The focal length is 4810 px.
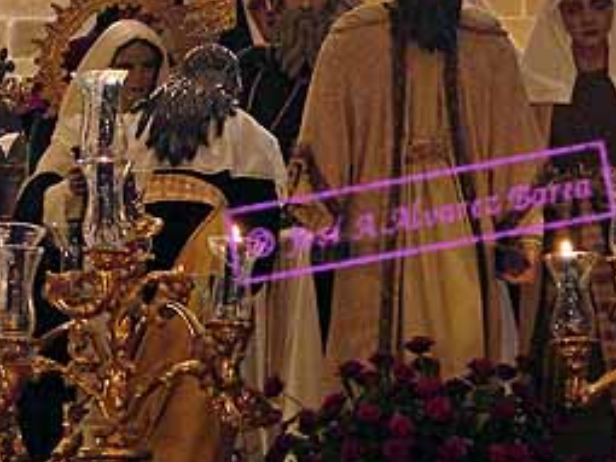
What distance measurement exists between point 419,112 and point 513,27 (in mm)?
10500

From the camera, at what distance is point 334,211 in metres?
17.3

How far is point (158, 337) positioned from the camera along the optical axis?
18.0 m

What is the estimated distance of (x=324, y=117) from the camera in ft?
57.0

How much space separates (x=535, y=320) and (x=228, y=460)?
1.23 meters

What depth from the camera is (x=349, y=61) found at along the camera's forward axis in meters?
17.5

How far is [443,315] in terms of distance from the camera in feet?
56.1

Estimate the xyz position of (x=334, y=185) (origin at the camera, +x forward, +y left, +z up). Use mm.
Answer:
(17313, -96, 165)

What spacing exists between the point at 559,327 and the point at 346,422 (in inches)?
31.1

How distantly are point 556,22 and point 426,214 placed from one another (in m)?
1.22

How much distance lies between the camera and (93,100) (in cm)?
1627

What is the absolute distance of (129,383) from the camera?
16.5 metres

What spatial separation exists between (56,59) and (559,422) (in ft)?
33.0

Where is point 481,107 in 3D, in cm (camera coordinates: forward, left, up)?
(1739, -63, 45)

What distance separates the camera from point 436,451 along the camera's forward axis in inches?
638

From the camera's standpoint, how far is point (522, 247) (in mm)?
17227

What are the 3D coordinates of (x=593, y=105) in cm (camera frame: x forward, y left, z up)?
(1795, -106, 47)

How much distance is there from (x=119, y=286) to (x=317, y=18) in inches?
149
